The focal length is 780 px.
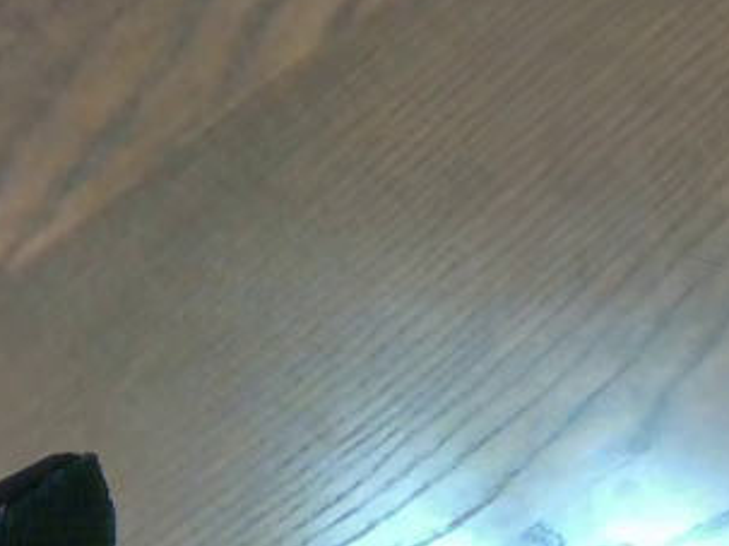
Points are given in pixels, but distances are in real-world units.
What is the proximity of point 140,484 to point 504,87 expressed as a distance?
0.633 ft

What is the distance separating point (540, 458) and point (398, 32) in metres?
0.16

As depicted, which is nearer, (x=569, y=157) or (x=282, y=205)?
(x=569, y=157)

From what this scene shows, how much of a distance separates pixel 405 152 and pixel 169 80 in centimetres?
8.5

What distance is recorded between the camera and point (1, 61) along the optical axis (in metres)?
0.29

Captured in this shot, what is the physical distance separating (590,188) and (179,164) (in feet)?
0.47

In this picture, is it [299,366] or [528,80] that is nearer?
[528,80]

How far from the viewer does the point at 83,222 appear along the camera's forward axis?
0.29 meters

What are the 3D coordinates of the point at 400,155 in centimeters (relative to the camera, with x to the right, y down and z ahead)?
(1.3, -4.0, 26.6)

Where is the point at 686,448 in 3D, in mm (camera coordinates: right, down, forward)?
(113, 62, 264)

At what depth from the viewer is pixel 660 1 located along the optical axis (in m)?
0.24

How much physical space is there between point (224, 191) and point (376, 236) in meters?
0.06

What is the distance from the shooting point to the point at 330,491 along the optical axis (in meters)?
0.29

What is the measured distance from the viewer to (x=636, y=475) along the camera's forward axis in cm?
26.9

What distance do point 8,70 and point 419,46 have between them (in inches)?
5.65

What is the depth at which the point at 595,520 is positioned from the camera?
0.899 ft

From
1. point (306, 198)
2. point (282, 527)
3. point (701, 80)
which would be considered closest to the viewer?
point (701, 80)

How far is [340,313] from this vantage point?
27.9 centimetres

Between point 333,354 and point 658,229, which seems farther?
point 333,354

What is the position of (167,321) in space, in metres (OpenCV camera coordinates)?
(-0.068, 0.016, 0.291)

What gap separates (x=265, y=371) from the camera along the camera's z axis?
0.942ft

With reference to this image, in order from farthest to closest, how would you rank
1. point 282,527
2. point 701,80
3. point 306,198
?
point 282,527 > point 306,198 > point 701,80

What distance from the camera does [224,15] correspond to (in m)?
0.27
